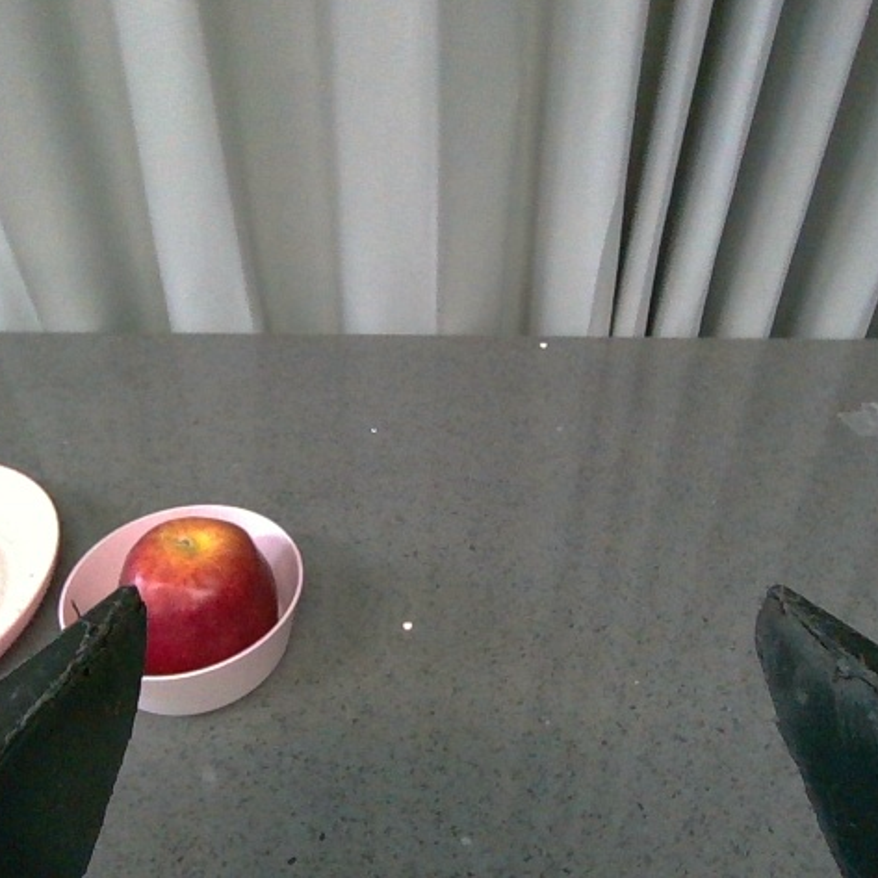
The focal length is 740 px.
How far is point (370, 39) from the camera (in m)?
0.575
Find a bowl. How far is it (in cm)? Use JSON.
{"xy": [201, 691], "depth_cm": 34.6}
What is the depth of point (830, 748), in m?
0.085
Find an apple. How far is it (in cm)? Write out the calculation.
Location: (197, 570)
Endpoints: (178, 519), (220, 661)
Size in the image = √((220 - 178)² + (661 - 519)²) = 148 px
Real size ≈ 7.3 cm
Depth = focal length · real size / size in the image = 740 · 7.3 / 148 = 36.5 cm
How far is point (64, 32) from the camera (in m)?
0.609
